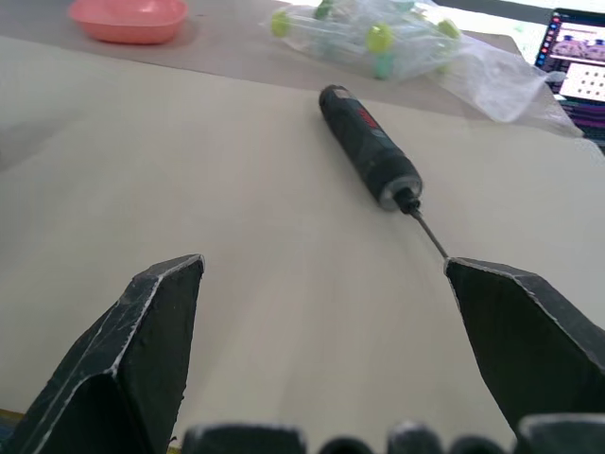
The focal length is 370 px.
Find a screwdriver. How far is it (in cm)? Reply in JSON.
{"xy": [391, 179], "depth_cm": 27.9}
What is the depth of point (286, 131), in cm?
35.2
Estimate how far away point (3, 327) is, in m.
0.188
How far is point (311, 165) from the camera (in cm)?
31.8
